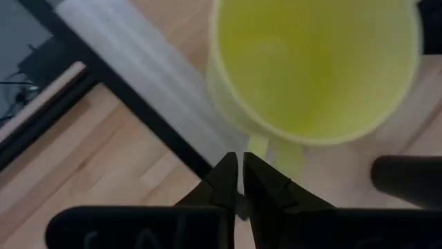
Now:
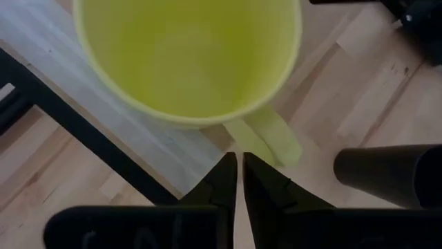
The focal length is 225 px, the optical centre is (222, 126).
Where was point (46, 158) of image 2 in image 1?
[94, 146]
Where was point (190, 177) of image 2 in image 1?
hidden
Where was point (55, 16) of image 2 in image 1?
[129, 15]
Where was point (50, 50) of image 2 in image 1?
[122, 47]
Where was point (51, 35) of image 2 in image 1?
[124, 33]
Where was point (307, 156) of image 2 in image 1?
[344, 160]
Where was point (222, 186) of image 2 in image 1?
on the gripper
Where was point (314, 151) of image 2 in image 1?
[351, 155]
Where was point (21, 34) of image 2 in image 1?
[98, 32]
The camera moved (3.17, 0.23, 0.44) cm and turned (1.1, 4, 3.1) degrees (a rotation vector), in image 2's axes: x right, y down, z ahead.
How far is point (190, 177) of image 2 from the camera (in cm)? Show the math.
In image 1: hidden, so can't triangulate
Depth by eye ≈ 16.1 cm
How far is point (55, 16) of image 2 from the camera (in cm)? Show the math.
In image 1: (129, 15)
Lens distortion: small
Corrected for the turn = (129, 15) rotated by (-1.1, -4, -3.1) degrees = (105, 22)
Parallax in x = 105 - 55 = 50 px
Pixels from centre = 105 - 222 = -117 px
Depth = (focal length * move right - pixels from centre * move ahead) / parallax = (225 * 3.17 - (-117) * 0.44) / 50 = (713.25 - (-51.48)) / 50 = 764.73 / 50 = 15.3 cm
